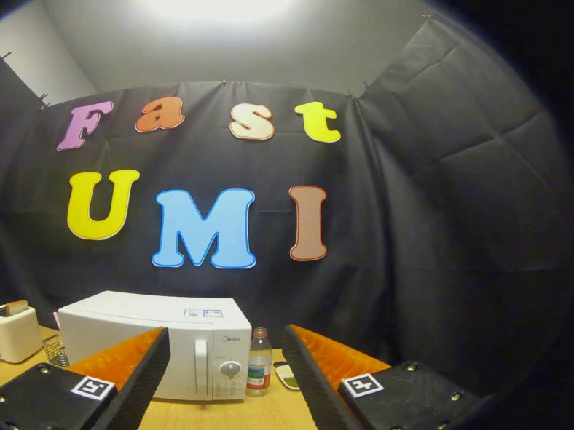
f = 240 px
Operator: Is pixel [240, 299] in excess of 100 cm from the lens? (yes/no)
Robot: no
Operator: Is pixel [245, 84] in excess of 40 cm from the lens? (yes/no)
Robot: yes
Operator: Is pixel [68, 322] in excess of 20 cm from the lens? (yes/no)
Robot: yes
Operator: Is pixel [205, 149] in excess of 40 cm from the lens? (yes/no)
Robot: yes
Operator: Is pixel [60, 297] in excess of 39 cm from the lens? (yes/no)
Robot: yes
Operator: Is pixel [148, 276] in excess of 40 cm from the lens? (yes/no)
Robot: yes
